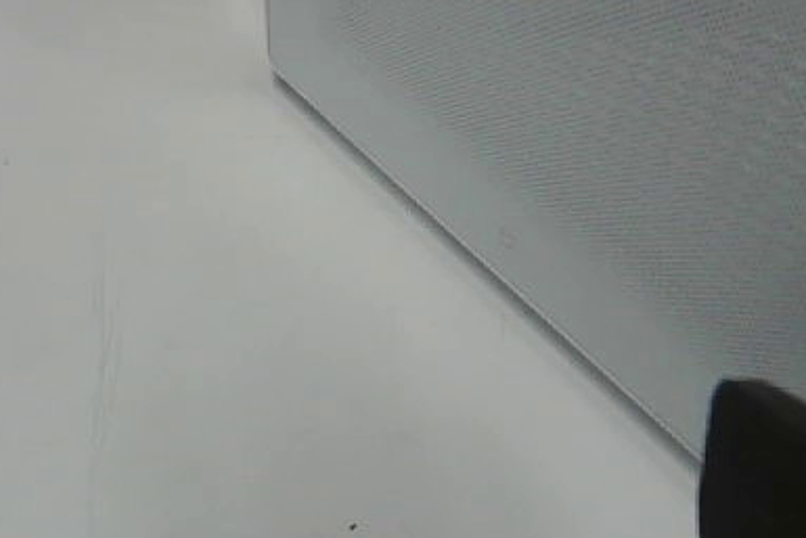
### With depth held fixed, what translation aligns the gripper with the white microwave located at column 635, row 13 (mm)? Positive means right and up.
(+106, +19)

### What distance separates the white microwave located at column 635, row 13 from the camera (mm)?
317

